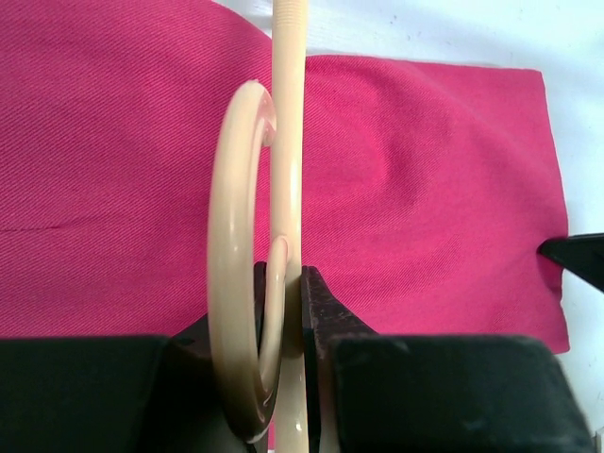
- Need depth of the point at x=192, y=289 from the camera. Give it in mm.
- 203 millimeters
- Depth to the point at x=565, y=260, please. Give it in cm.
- 30.4 centimeters
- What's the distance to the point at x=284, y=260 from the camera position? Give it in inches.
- 5.0 inches
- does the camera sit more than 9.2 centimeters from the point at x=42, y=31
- yes
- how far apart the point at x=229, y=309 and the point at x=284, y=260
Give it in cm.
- 6.0 centimeters
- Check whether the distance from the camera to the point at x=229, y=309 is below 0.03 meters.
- no
